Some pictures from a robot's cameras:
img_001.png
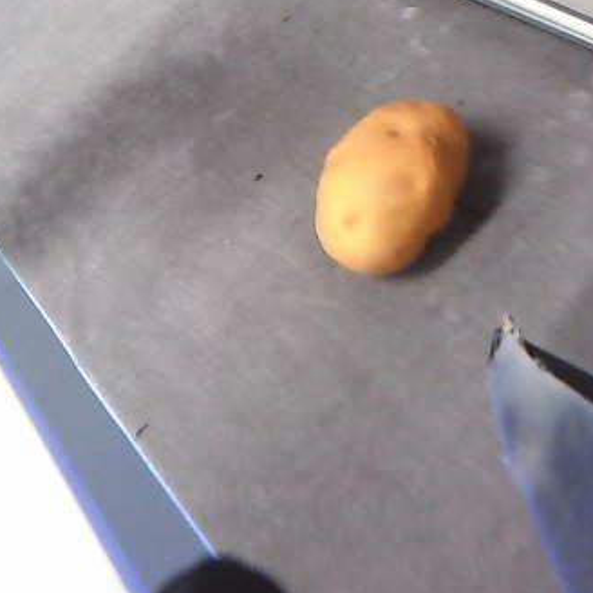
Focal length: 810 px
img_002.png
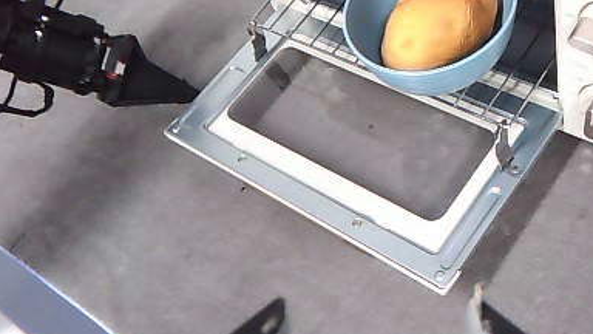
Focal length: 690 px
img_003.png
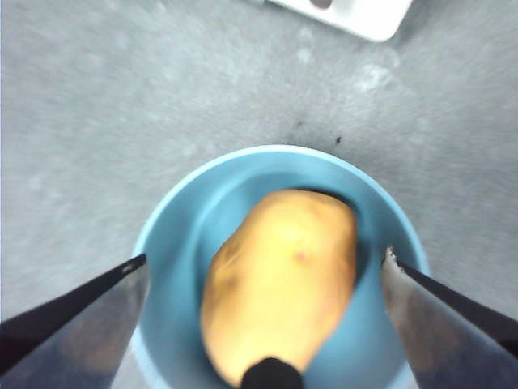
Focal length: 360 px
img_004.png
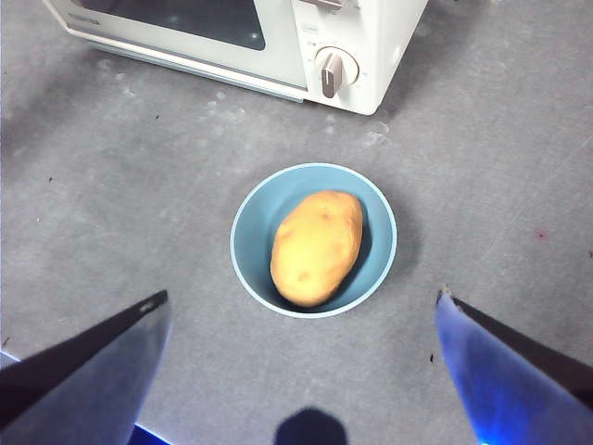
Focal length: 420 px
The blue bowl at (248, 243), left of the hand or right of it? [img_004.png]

left

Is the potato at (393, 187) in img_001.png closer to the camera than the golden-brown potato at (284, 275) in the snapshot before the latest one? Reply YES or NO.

NO

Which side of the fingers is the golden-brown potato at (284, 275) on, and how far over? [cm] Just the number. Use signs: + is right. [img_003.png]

0.8

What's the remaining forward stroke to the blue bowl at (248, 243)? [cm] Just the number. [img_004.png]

18.2

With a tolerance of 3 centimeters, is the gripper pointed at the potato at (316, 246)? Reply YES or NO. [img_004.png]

NO

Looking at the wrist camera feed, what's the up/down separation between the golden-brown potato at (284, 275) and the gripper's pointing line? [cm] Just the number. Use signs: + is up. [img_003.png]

-1.1

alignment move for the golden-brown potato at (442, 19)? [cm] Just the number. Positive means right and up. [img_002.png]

(4.3, 0.6)

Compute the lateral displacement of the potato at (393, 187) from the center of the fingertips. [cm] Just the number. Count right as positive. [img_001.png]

8.7

